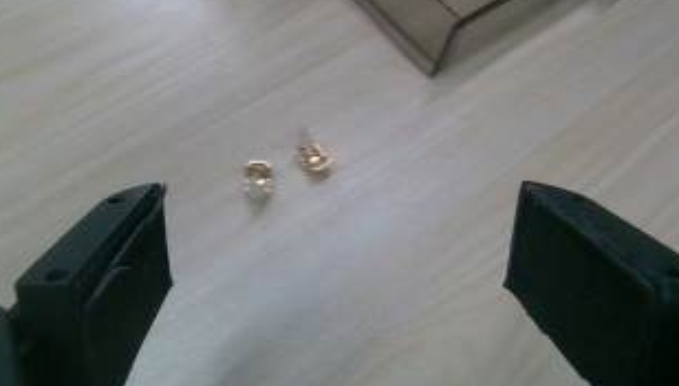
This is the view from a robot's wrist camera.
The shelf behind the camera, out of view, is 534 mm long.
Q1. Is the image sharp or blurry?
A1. Somewhat blurry

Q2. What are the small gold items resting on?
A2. A pale wood-grain surface

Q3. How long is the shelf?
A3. The shelf is 534 mm long.

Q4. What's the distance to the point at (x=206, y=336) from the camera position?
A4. 14.8cm

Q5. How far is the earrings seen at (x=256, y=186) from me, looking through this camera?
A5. 17.0cm

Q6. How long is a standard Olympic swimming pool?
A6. 50 metres

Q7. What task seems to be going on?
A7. The gripper seems to be about to pick up the small gold earrings.

